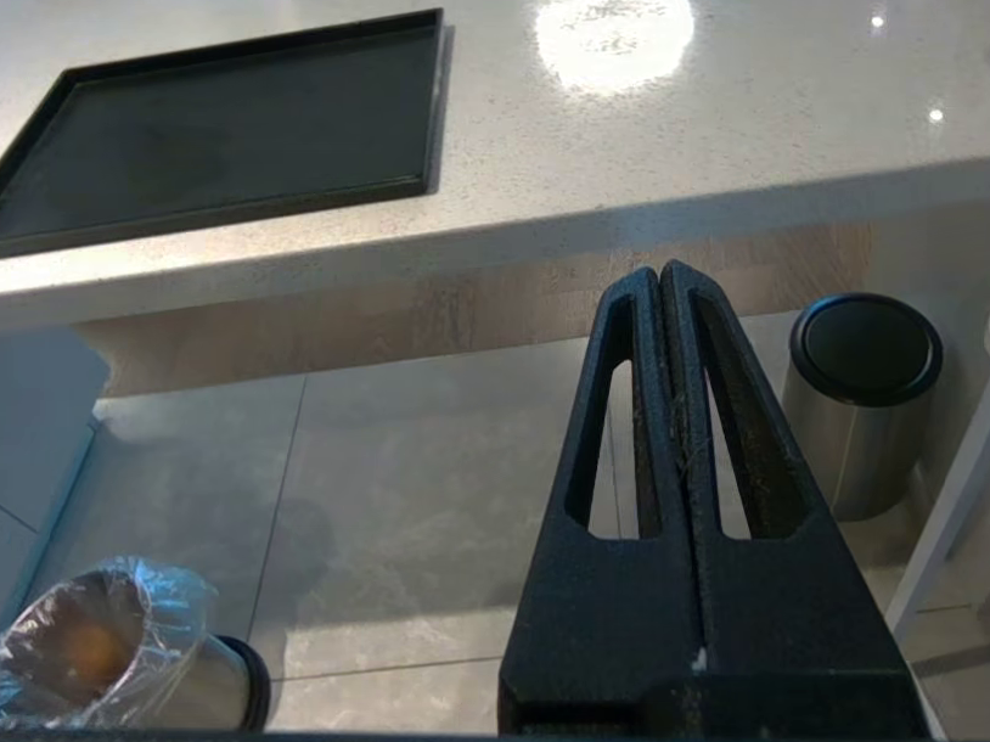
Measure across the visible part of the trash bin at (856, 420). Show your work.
Actual span ~ 35.4 cm
Opposite edges: (845, 519), (872, 294)
Apparent span = sqrt((872 - 845)**2 + (519 - 294)**2) = 227 px
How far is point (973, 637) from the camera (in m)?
1.084
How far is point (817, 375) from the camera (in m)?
1.048
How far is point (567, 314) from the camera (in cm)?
156.3
